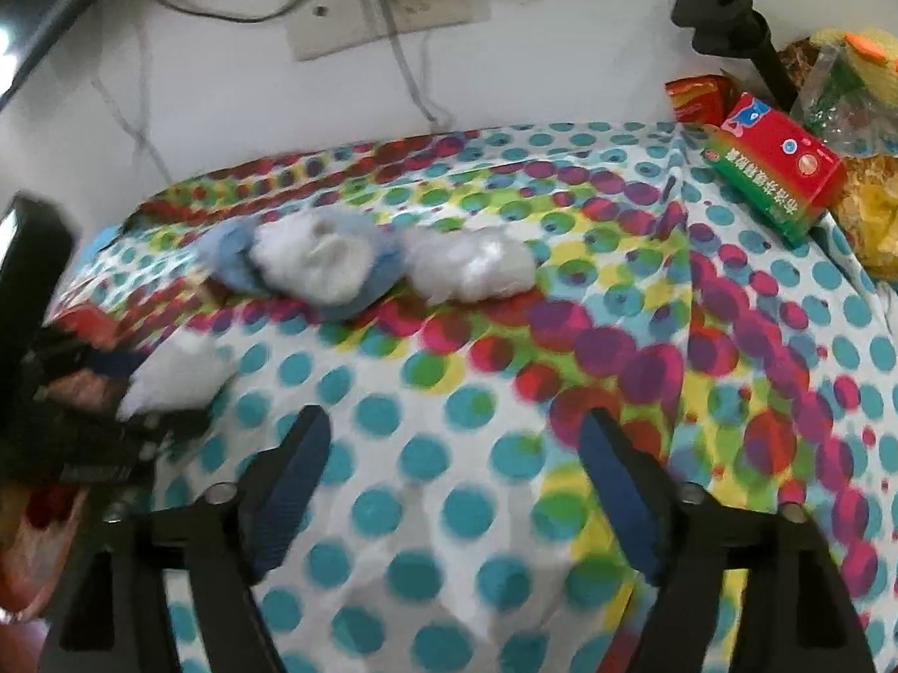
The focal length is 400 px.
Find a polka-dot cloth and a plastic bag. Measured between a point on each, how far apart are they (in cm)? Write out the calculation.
Polka-dot cloth: pixel (457, 571), depth ≈ 13.5 cm
Plastic bag: pixel (464, 265), depth ≈ 20.7 cm
Difference across the image ≈ 12.7 cm
Depth difference = 20.7 - 13.5 = 7.2 cm
Total distance = √(difference across the image² + depth difference²) = √(12.7² + 7.2²) = 14.6 cm
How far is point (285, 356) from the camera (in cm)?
22.7
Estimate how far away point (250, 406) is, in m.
0.21
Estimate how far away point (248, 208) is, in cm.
36.2
